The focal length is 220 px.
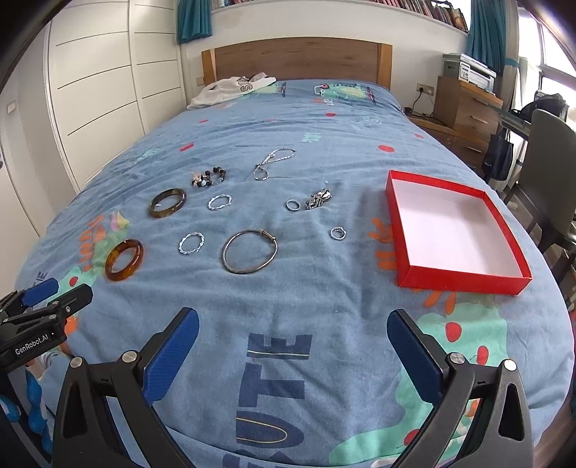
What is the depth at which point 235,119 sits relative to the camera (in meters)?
0.76

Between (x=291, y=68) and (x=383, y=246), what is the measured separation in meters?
1.78

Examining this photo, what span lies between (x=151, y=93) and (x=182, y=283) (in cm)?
178.6

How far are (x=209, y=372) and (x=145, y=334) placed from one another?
0.287 feet

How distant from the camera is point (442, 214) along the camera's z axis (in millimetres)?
305

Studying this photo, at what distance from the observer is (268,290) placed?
0.23 metres

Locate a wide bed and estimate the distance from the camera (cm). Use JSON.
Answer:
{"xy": [288, 143], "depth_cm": 50.8}

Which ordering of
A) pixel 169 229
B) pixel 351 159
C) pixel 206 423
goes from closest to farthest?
pixel 206 423
pixel 169 229
pixel 351 159

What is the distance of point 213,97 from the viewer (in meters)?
1.19

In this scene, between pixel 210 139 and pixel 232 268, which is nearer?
pixel 232 268

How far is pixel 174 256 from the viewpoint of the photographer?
268 mm

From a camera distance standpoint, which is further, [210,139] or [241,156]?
[210,139]

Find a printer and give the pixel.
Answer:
[468,72]

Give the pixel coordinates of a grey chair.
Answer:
(550, 151)

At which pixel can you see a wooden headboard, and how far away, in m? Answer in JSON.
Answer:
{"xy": [295, 59], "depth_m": 1.295}

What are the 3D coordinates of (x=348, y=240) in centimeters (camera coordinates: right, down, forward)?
(6.8, -0.6, 26.8)

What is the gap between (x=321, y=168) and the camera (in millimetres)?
404

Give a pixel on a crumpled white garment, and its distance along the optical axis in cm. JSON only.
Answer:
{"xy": [230, 90], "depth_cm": 117.8}

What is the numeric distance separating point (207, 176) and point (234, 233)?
18.5 centimetres

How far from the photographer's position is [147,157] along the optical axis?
1.786 ft

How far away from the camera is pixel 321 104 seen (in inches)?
37.26

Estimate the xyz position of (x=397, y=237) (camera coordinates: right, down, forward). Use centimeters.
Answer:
(12.9, -1.0, 25.3)
